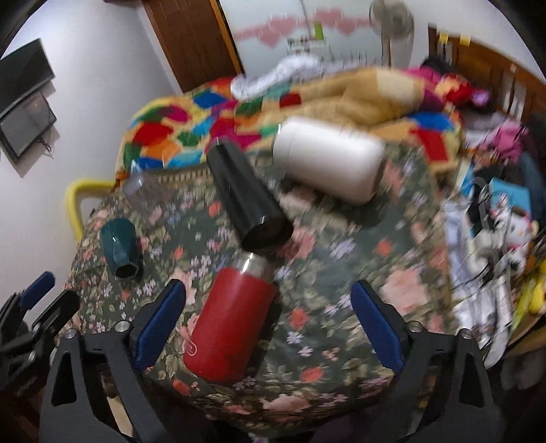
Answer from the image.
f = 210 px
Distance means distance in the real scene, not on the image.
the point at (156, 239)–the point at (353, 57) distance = 212.0 centimeters
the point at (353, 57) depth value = 134.6 centimeters
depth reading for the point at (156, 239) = 31.9 centimeters
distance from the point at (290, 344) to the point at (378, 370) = 9.4 centimeters
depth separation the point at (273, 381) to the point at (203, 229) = 13.2 centimeters
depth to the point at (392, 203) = 23.7 centimeters
